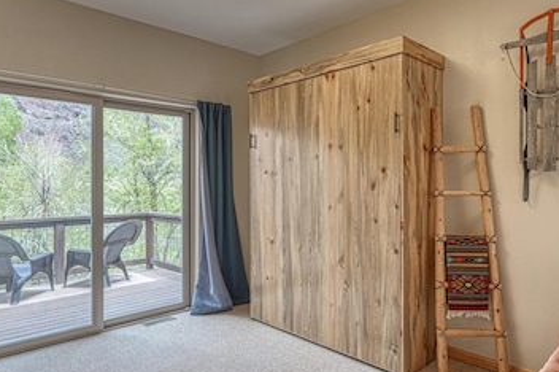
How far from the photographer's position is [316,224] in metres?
3.11

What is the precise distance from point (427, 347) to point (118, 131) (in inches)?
121

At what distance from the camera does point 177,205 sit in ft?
13.5

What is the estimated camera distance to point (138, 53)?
12.0 feet

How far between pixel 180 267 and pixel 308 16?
2.67 m

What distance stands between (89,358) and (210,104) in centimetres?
236

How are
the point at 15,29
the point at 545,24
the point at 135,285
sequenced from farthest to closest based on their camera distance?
the point at 135,285
the point at 15,29
the point at 545,24

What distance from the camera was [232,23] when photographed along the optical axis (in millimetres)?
3609

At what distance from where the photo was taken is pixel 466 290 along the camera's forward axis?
253cm

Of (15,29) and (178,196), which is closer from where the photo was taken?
(15,29)

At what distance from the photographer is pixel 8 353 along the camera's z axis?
3126mm

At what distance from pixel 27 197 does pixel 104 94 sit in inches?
39.5

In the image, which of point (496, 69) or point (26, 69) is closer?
point (496, 69)

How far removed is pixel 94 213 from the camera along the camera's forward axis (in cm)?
353

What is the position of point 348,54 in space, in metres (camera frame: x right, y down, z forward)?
(0.50, -0.93, 2.79)

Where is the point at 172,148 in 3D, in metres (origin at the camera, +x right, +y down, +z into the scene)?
(-1.04, -0.38, 4.07)

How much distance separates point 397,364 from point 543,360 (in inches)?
34.8

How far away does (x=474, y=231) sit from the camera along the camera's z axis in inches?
106

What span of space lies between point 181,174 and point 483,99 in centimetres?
282

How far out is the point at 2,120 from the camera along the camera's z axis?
3.14m

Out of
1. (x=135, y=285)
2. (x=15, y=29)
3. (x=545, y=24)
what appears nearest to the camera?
(x=545, y=24)

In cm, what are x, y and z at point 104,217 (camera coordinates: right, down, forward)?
(-148, 26, 360)

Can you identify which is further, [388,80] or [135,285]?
[135,285]
